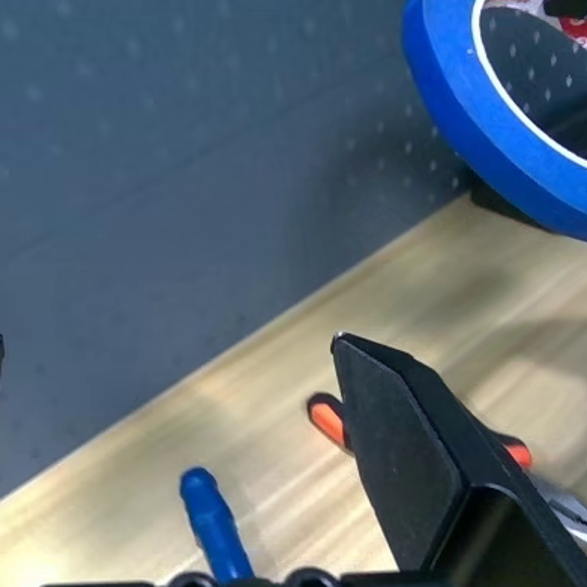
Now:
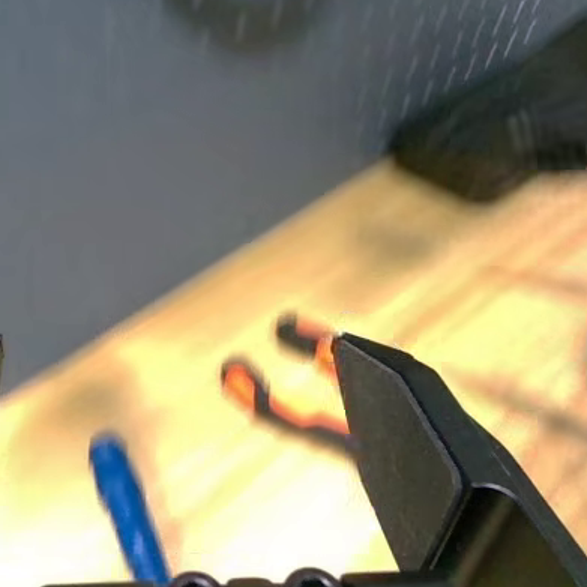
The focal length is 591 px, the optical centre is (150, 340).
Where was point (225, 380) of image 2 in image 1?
[311, 416]
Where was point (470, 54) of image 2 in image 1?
[545, 87]
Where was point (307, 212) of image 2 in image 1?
[384, 250]
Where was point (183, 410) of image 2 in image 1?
[270, 445]
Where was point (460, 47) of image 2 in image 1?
[533, 80]
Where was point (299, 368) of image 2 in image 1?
hidden
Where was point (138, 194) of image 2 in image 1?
[220, 239]
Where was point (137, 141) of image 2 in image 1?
[217, 190]
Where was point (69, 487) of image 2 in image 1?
[162, 520]
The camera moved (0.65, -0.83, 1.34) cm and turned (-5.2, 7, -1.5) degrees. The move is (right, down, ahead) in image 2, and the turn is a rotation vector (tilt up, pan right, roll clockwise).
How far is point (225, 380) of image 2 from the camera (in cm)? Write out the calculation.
Match in image 1: (311, 416)
Lens distortion: small
Corrected for the turn = (311, 416) rotated by (5.2, -7, 1.5) degrees = (233, 364)
Parallax in y = 364 - 380 = -16 px
Pixels from centre = 364 - 340 = 24 px
Depth = (focal length × move down - pixels from centre × move ahead) / parallax = (591 × (-0.83) - 24 × 1.34) / (-16) = (-490.53 - 32.16) / (-16) = -522.69 / (-16) = 32.7 cm
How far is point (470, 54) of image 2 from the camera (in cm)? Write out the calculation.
Match in image 1: (545, 87)
Lens distortion: too large to triangulate
Depth by eye ≈ 43.5 cm
